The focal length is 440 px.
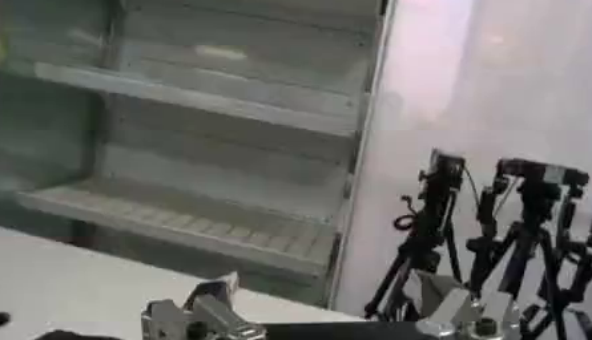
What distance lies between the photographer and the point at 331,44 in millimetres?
1466

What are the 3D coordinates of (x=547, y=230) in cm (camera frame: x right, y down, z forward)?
(69.3, 16.6, 116.9)

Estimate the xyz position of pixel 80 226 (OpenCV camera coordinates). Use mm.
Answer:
(-752, 199, 1562)

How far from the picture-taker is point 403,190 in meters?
1.537

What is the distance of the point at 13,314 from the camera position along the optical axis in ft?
1.897

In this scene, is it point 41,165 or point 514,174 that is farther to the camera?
point 41,165

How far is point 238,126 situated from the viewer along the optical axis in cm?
151.8

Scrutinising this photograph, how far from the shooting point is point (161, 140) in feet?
5.161

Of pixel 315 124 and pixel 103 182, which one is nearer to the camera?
pixel 315 124

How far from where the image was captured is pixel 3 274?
67.9 cm

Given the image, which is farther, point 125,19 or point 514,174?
point 125,19

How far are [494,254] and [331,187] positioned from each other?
550 millimetres

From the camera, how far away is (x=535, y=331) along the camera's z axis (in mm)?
1215

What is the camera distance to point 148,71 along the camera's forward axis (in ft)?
5.184

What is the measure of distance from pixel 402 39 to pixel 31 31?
1.121 metres

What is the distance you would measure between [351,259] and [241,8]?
3.045 ft

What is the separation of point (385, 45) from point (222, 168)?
2.242 ft

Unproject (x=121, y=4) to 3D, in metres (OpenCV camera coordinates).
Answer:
(-0.598, -0.568, 1.568)

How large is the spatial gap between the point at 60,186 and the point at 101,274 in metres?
0.826

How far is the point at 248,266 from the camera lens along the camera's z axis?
150.0cm

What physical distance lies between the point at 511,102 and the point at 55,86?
1.499 meters
